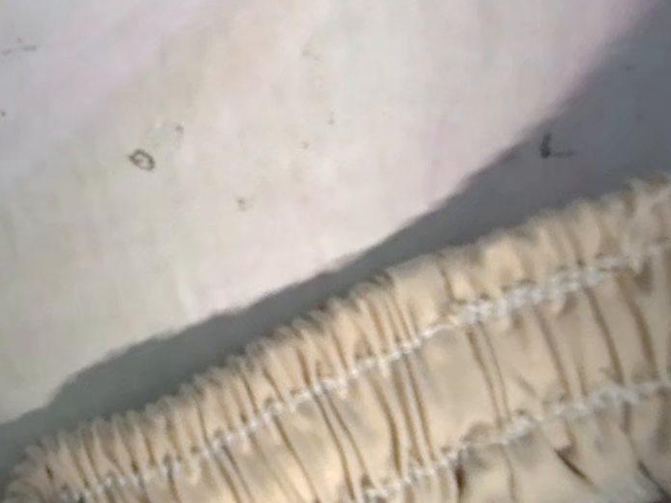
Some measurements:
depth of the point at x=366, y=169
It's about 100 mm away.
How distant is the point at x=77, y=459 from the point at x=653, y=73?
Just about 100 mm.
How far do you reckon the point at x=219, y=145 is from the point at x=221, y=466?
That's roughly 42 mm.
